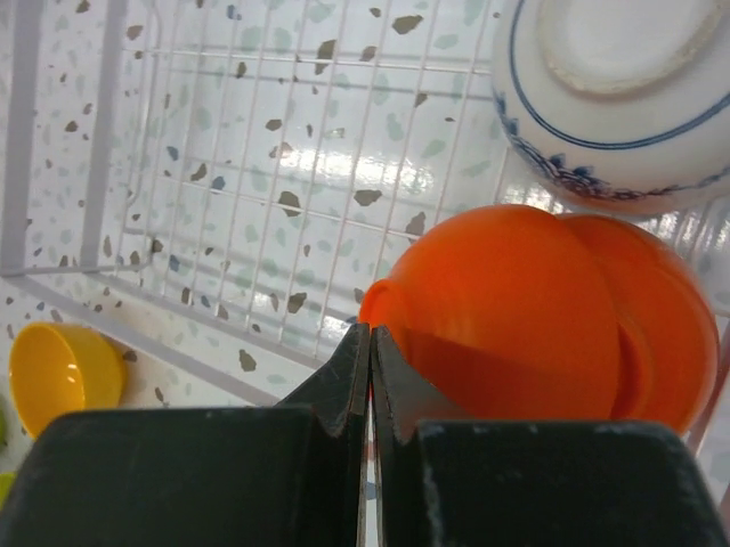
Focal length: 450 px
<question>point <299, 239> or the blue-patterned bowl seen at <616, 103> nearer to camera
Answer in a sentence.</question>
<answer>The blue-patterned bowl seen at <616, 103> is nearer.</answer>
<question>Depth of point <183, 213> from the viewer (millimetres)? Tell me briefly.</question>
<answer>Close to 369 millimeters.</answer>
<question>Quick one: depth of point <121, 358> (millimetres)? Tell me briefly.</question>
<answer>409 millimeters, roughly.</answer>
<question>Is the distance from the camera to point <468, 38> greater than the distance to point <712, 296>?</question>
<answer>yes</answer>
<question>What's the z-distance of point <42, 316> from the camera (millimetres)? Tell me briefly.</question>
<answer>About 473 millimeters from the camera.</answer>
<question>How far is point <426, 429> from the blue-patterned bowl seen at <616, 103> (millimetres)? Tell me briefly.</question>
<answer>137 millimeters</answer>
<question>How far does point <426, 429> lie from the point of view of this shot (millimetres)? Tell me briefly.</question>
<answer>Maybe 36 millimeters.</answer>
